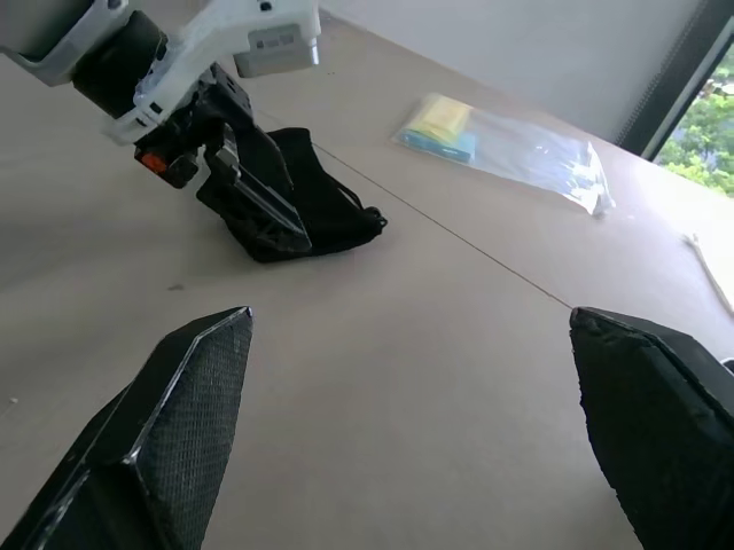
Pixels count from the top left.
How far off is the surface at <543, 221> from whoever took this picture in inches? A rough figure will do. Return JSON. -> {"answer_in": 17}
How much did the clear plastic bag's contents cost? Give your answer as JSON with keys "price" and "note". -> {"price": null, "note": "The photo can't tell what the contents cost."}
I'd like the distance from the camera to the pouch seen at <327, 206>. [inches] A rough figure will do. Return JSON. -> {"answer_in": 14}
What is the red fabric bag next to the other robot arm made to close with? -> The bag is black, not red; it seems to close with a cord.
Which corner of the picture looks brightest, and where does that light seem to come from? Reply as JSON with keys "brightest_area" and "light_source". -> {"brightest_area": "right side, toward the upper right", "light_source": "window"}
